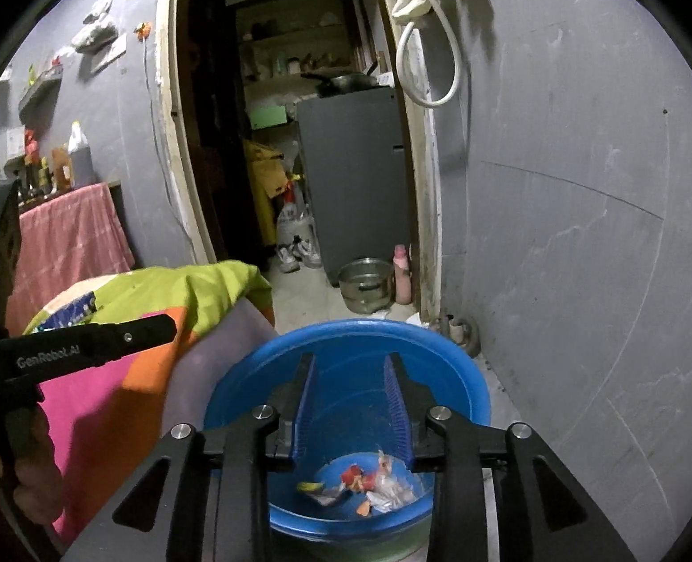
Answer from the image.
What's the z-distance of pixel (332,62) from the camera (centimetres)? Pixel (332,62) is at a depth of 148cm.
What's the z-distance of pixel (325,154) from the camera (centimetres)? Pixel (325,154) is at a depth of 99cm.
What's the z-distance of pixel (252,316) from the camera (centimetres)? Pixel (252,316) is at a depth of 33cm.
